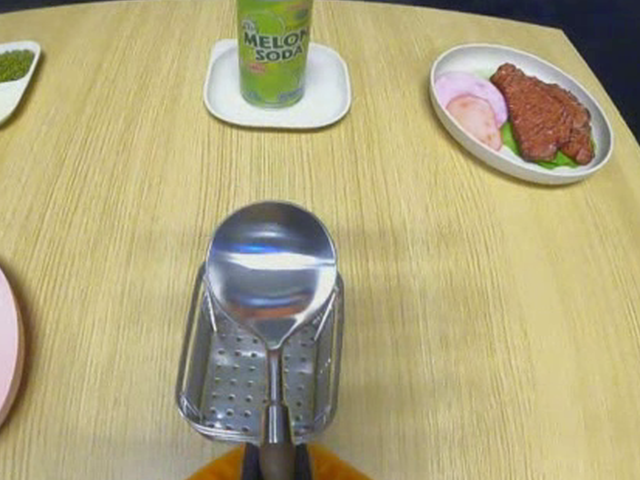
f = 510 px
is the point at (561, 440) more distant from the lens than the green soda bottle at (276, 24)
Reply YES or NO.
NO
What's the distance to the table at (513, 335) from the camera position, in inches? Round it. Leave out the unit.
14
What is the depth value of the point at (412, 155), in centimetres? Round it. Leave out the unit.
44
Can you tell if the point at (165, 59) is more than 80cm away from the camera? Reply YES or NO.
NO
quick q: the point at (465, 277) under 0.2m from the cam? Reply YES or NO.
NO
